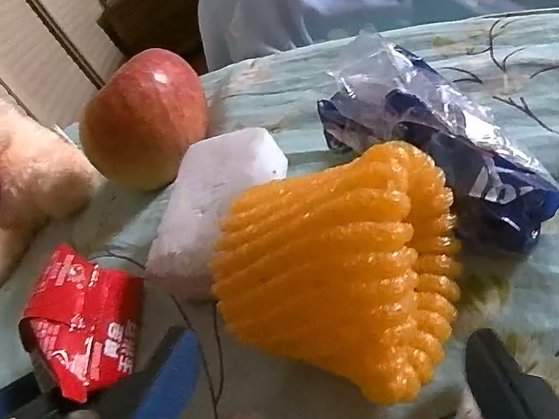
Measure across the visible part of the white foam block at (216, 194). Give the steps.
Actual size ≈ 8.6 cm
Endpoints: (159, 285), (259, 127)
Apparent size = √((259 - 159)² + (285 - 127)²) = 187 px
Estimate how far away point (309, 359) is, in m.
0.118
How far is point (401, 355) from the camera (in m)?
0.103
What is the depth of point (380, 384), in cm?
10.3
